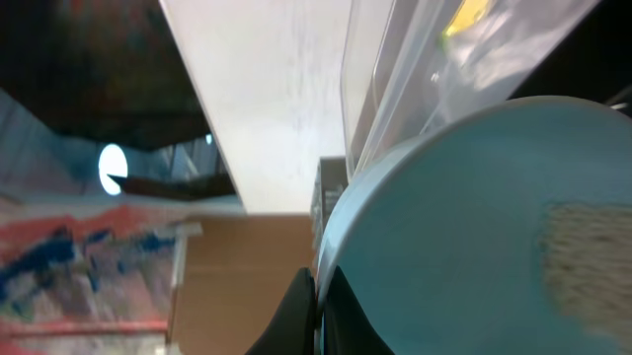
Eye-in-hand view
The spot at [120, 17] appears at a camera distance of 29 inches.
In this image, the depth of the spot at [85, 212] is roughly 66 inches.
From the camera's viewpoint, the farther of the spot at [39, 75] and the spot at [343, 330] is the spot at [39, 75].
Seen from the camera, the spot at [18, 56] lies at a depth of 35 inches.
